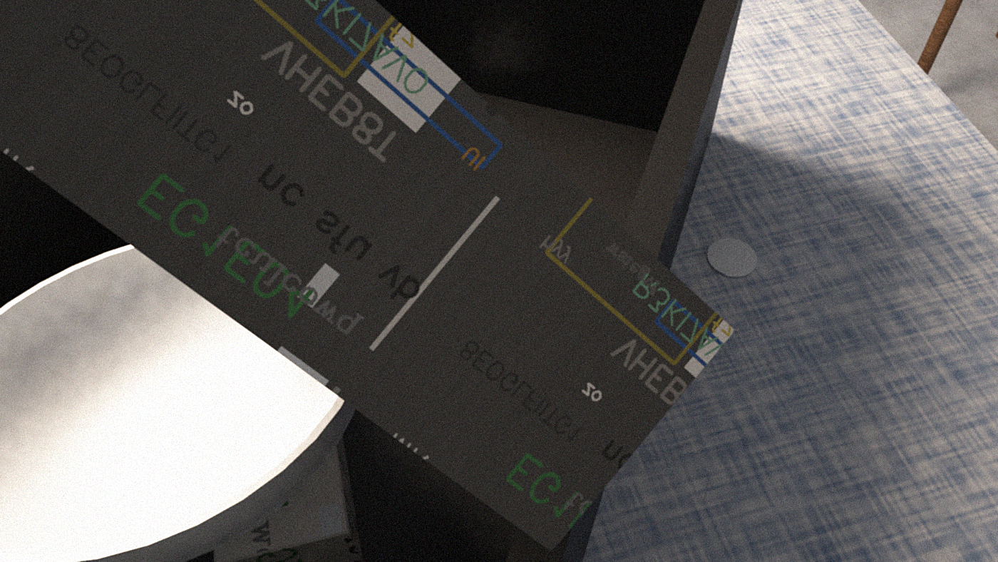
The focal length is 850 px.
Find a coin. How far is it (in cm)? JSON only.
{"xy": [731, 258], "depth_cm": 43.7}
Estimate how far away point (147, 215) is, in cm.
14.2
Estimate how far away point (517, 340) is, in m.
0.162
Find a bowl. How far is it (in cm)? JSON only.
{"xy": [145, 419], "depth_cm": 33.4}
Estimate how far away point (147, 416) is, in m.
0.335
